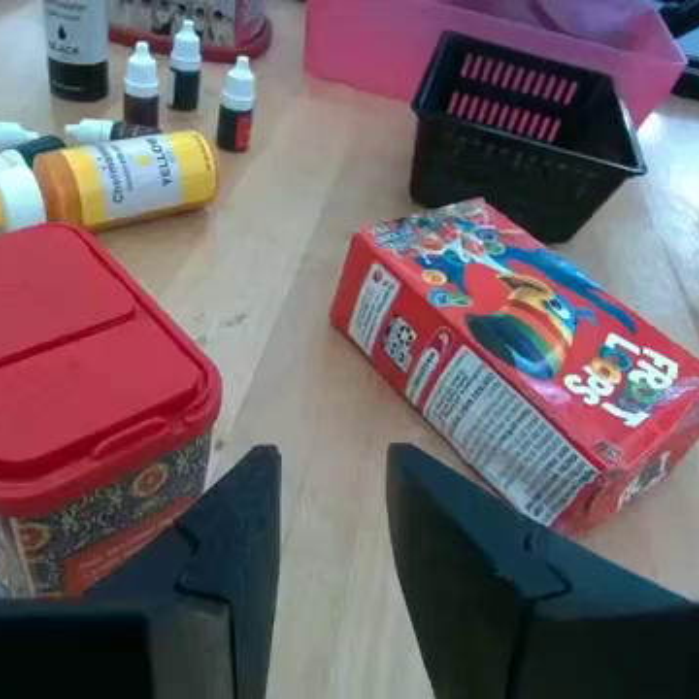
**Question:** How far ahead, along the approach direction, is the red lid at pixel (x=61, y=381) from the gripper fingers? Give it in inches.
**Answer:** 0.3 in.

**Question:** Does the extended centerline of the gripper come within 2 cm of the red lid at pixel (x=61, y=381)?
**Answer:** no

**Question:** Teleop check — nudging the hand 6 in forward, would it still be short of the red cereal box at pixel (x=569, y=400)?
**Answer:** no

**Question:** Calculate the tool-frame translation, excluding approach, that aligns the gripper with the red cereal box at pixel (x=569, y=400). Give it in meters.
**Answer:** In the end effector's frame, pointing the fingers straight at the red cereal box at pixel (x=569, y=400) calls for a shift of 0.078 m to the right and 0.020 m down.

